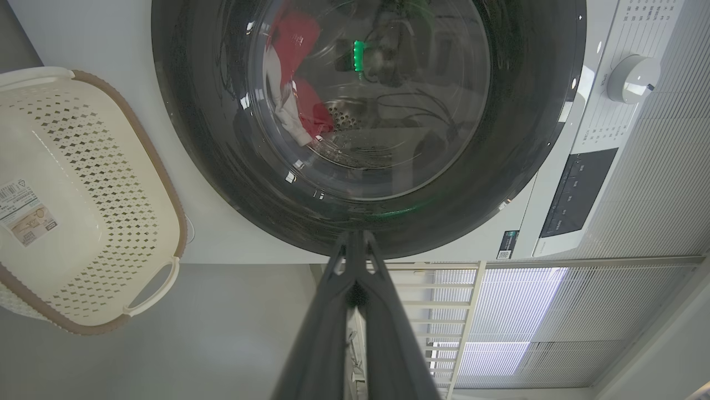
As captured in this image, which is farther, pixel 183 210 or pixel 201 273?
pixel 201 273

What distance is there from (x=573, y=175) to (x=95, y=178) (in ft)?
2.442

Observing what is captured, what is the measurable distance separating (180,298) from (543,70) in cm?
80.1

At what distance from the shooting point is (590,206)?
1.451ft

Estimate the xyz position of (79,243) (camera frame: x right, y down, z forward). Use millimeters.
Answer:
(-429, 82, 403)

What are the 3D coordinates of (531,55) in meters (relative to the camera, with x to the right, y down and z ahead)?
(0.196, -0.150, 0.292)

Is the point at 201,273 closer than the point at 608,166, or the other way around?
the point at 608,166

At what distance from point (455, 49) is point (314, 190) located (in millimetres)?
270

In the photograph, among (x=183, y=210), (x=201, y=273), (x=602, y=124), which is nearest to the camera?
(x=602, y=124)

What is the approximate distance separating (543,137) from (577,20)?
4.92 inches

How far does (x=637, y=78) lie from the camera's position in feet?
1.049

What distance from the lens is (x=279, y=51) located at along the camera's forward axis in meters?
0.388

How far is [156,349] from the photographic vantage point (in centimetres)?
54.6

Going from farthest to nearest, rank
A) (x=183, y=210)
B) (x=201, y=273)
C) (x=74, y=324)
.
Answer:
(x=201, y=273)
(x=183, y=210)
(x=74, y=324)

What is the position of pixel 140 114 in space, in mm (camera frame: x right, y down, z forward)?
(-313, -113, 387)

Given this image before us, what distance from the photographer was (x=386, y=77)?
1.297ft

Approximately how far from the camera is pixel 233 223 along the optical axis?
1.564ft

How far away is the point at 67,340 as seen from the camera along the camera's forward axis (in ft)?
1.251

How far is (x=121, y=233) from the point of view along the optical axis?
0.445 meters

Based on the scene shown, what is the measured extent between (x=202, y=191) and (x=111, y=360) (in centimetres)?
34.4

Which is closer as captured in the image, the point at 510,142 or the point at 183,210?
the point at 510,142

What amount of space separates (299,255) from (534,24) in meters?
0.474

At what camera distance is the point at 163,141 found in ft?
1.336
